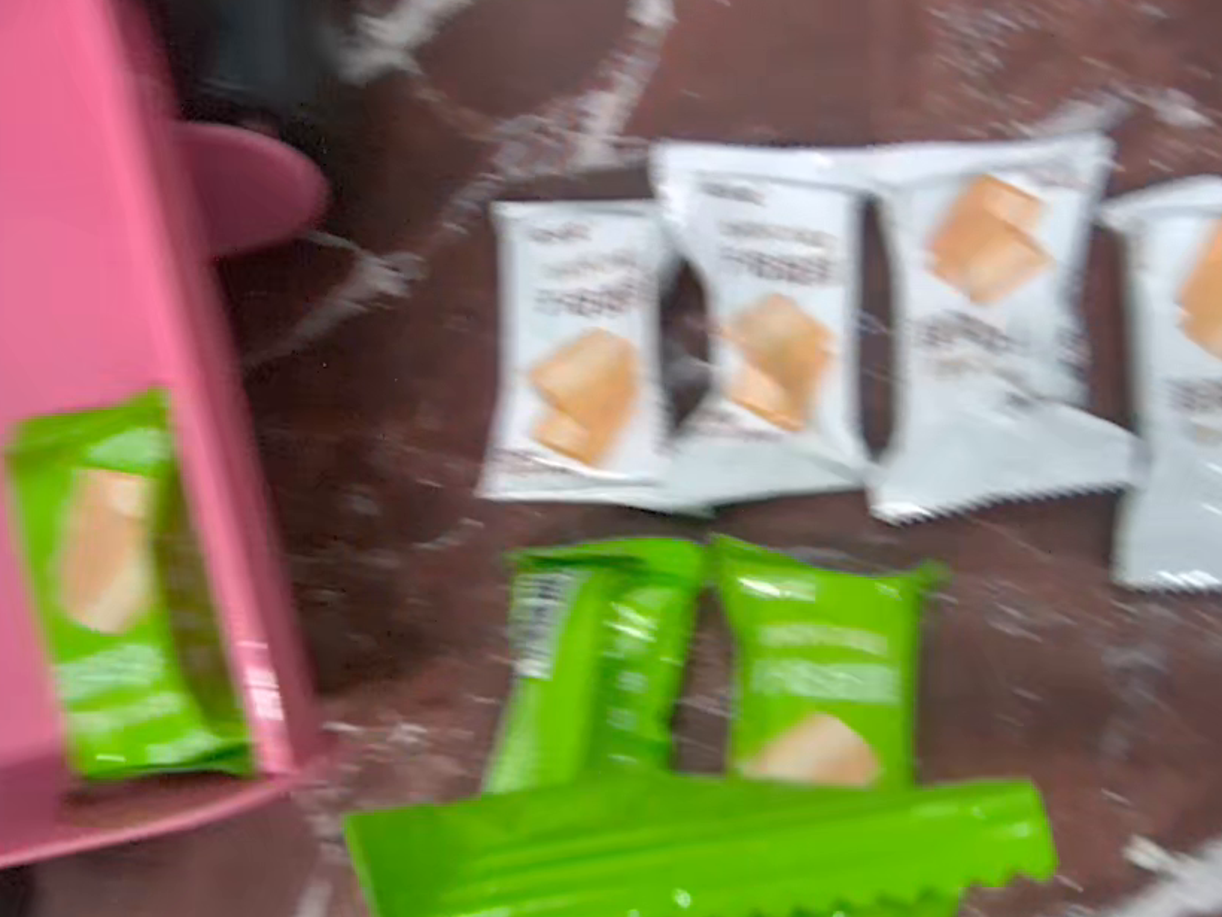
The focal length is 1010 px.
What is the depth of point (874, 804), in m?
0.073
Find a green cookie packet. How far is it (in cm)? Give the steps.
Pixel: (88, 465)
Edges: (81, 411), (165, 772)
Size in the image = sqrt((165 - 81)^2 + (772 - 411)^2) = 371 px
True size: about 7.3 cm
Distance from the camera = focal length * true size / size in the image = 1010 * 7.3 / 371 = 19.9 cm
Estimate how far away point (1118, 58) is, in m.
0.262
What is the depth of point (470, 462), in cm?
26.3
